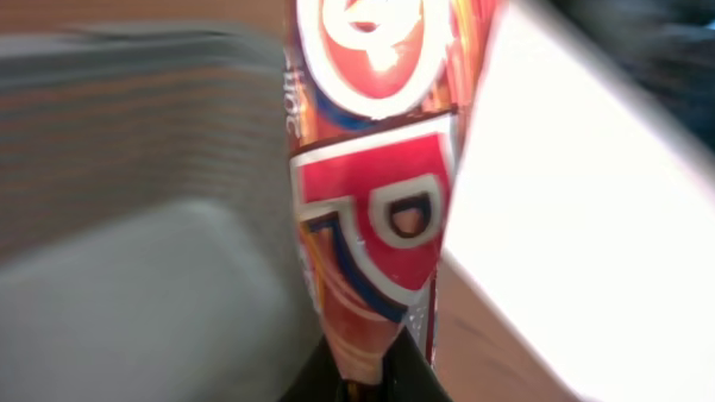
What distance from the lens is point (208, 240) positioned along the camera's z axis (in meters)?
0.489

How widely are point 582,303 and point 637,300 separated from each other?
74mm

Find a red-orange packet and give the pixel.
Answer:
(375, 199)

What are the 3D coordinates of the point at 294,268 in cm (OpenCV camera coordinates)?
(-8.4, 9.0, 51.8)

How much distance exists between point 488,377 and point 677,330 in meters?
0.265

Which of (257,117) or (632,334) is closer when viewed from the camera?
(257,117)

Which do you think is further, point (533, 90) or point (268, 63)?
point (533, 90)

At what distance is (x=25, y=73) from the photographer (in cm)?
26.0

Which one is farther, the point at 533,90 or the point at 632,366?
the point at 632,366

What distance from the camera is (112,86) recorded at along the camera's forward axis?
309 mm

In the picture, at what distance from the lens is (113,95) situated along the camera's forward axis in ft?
1.038

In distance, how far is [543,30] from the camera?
479mm

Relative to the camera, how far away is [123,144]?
36.2 centimetres

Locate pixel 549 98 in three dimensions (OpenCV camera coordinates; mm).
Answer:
(252, -135, 503)

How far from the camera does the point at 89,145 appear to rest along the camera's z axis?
0.337 m

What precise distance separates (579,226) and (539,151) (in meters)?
0.122

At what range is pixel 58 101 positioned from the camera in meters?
0.289

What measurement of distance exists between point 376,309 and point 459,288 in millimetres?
659
